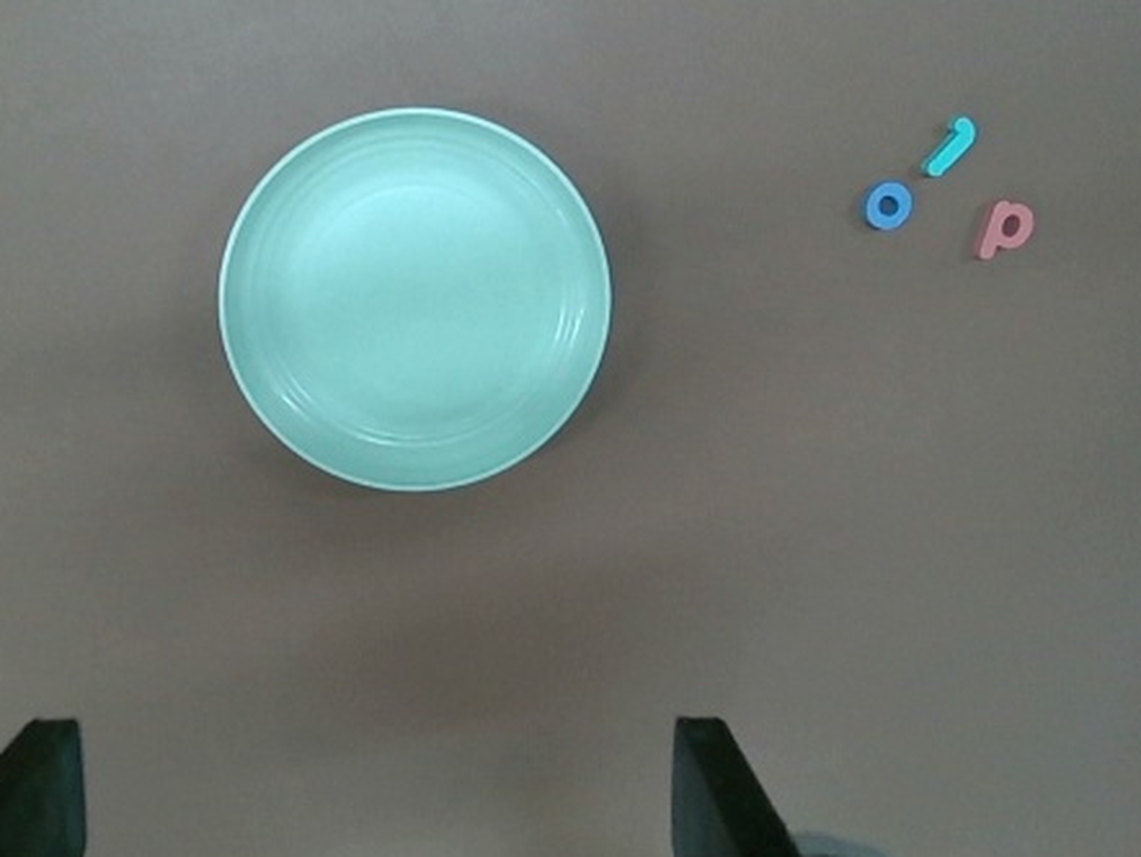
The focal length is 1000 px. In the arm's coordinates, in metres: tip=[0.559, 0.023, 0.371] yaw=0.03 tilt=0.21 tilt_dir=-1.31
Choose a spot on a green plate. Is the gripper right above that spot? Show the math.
Green plate: at (416, 298)
Spot straight below the gripper: (387, 274)
Gap right in the image ~ 0.015 m
Gap up in the image ~ -0.012 m
Image right, in the arm's axes = (cos(yaw), sin(yaw)) = (cos(0.03), sin(0.03)) = (1.000, 0.030)
Image up, in the arm's axes = (-sin(yaw), cos(yaw)) = (-0.030, 1.000)
Move = gap right * image right + gap up * image up = 0.015 * (1.000, 0.030) + (-0.012) * (-0.030, 1.000) = (0.015, -0.012) m
Goal = tip + move = (0.559, 0.023) + (0.015, -0.012) = (0.574, 0.011) m
Length of the move = sqrt(0.015**2 + (-0.012)**2) = 0.019 m
Lined up (within 0.02 m)? 0.019 < 0.02, so yes
